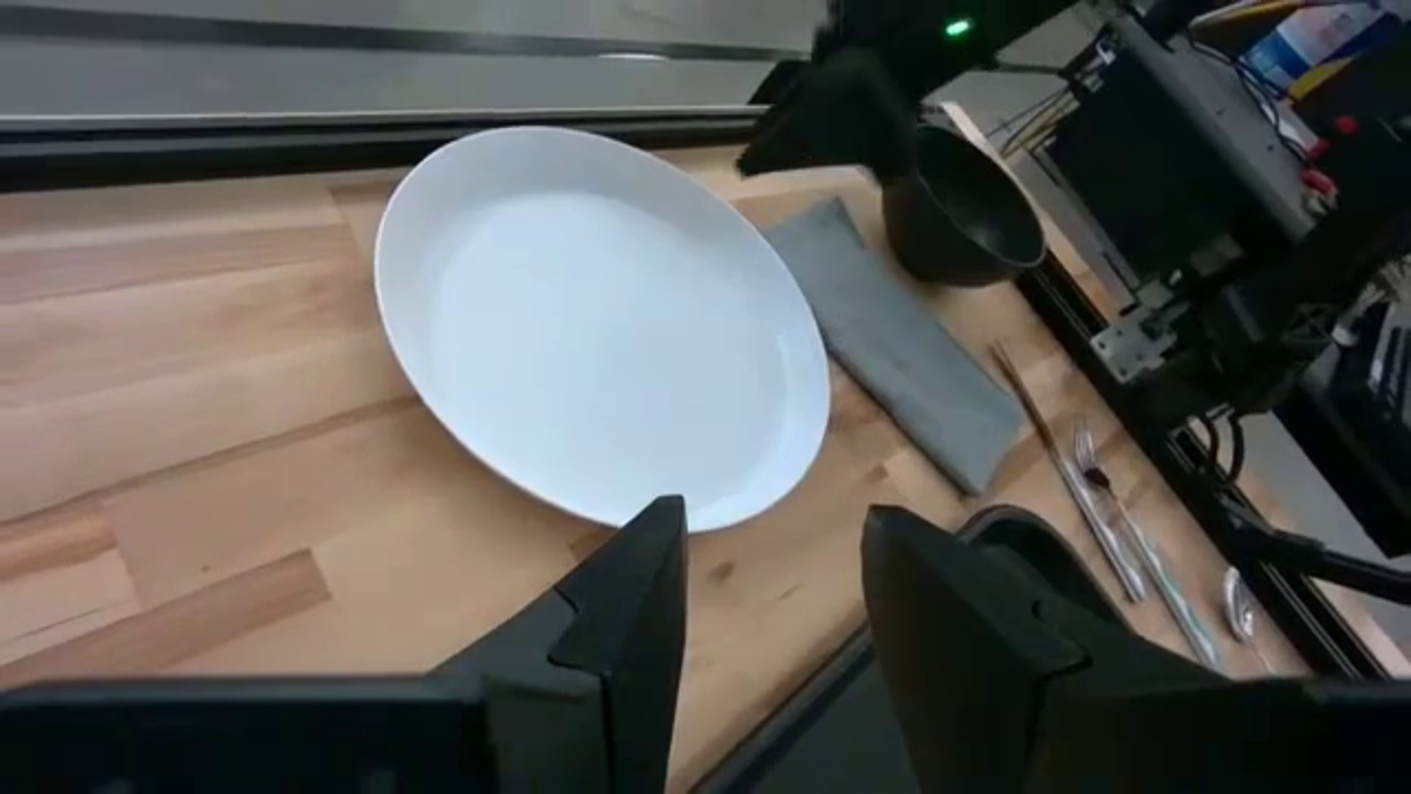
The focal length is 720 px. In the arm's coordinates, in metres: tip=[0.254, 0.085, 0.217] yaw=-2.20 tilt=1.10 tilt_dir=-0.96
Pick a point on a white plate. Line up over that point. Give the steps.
White plate: at (600, 327)
Where the gripper would land: (419, 770)
Offset right in the image ≈ 0.044 m
Offset up in the image ≈ 0.232 m
Image right, in the arm's axes = (cos(yaw), sin(yaw)) = (cos(-2.20), sin(-2.20)) = (-0.589, -0.808)
Image up, in the arm's axes = (-sin(yaw), cos(yaw)) = (0.808, -0.589)
Move = offset right * image right + offset up * image up = 0.044 * (-0.589, -0.808) + 0.232 * (0.808, -0.589) = (0.162, -0.172) m
Goal = tip + move = (0.254, 0.085) + (0.162, -0.172) = (0.416, -0.087) m
Distance to move = sqrt(0.162^2 + (-0.172)^2) = 0.236 m
Lined up already (within 0.02 m)? 0.236 >= 0.02, so no
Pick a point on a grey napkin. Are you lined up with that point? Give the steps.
Grey napkin: at (913, 367)
Where the gripper would land: (419, 770)
Offset right in the image ≈ 0.282 m
Offset up in the image ≈ 0.293 m
Image right, in the arm's axes = (cos(yaw), sin(yaw)) = (cos(-2.20), sin(-2.20)) = (-0.589, -0.808)
Image up, in the arm's axes = (-sin(yaw), cos(yaw)) = (0.808, -0.589)
Move = offset right * image right + offset up * image up = 0.282 * (-0.589, -0.808) + 0.293 * (0.808, -0.589) = (0.071, -0.400) m
Goal = tip + move = (0.254, 0.085) + (0.071, -0.400) = (0.325, -0.315) m
Distance to move = sqrt(0.071^2 + (-0.400)^2) = 0.406 m
Lined up (within 0.02 m)? 0.406 >= 0.02, so no
